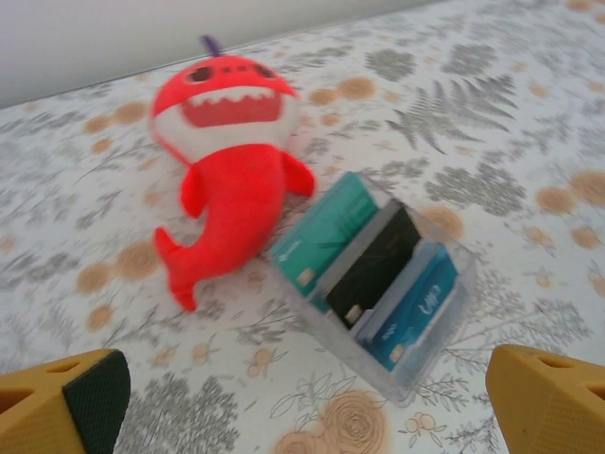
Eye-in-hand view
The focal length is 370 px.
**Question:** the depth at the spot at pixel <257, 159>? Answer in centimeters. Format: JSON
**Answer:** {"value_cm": 29.2}

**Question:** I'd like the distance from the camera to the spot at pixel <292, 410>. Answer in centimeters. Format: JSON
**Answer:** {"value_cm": 25.4}

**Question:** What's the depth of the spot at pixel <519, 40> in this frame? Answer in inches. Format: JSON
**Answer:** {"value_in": 17.4}

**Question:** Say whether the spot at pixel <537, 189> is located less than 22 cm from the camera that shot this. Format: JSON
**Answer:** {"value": false}

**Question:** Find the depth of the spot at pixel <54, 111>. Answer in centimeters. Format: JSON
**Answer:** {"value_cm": 45.1}

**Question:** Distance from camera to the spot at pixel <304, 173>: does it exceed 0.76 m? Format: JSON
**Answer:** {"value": false}

